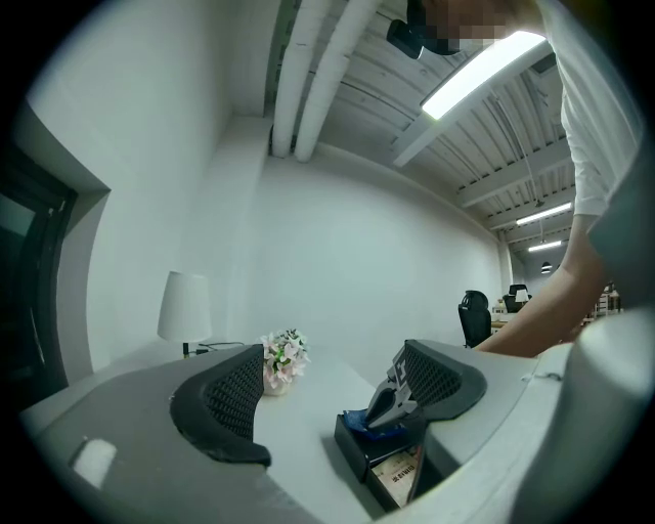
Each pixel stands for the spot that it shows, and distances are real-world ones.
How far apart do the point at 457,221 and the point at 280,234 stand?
2.707 metres

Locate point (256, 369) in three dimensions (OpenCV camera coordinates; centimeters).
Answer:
(-4.1, 6.0, 7.1)

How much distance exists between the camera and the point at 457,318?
1781 mm

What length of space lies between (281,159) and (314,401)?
173.0 centimetres

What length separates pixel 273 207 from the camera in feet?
3.936

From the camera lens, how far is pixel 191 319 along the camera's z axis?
0.965 ft

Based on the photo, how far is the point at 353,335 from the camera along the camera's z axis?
1262 millimetres

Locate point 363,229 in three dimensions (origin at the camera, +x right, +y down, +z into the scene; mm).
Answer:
(328, -319, 1436)

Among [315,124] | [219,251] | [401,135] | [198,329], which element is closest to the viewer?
[198,329]

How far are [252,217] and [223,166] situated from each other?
0.450 metres

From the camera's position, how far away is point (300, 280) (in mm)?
1192

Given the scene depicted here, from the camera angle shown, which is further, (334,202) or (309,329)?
(334,202)

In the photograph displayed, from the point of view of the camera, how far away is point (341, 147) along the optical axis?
1.378m

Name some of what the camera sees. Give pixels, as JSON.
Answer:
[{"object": "black tray", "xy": [353, 455]}]

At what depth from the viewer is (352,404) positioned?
37.9cm

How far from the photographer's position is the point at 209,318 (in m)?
0.347

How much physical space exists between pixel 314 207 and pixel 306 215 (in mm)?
112

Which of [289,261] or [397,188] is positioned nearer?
[289,261]
